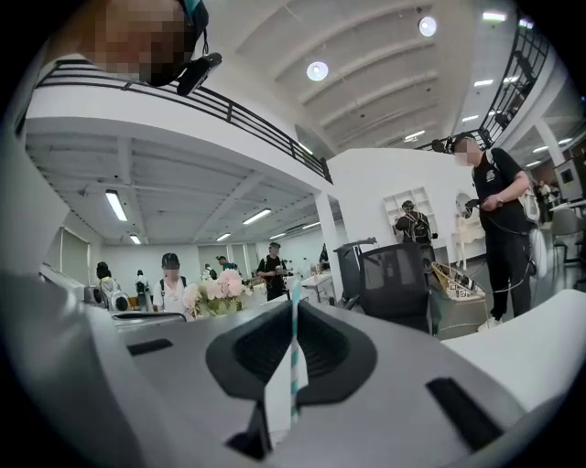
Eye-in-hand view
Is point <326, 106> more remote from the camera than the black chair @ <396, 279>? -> yes
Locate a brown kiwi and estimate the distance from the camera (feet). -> I don't see a brown kiwi.
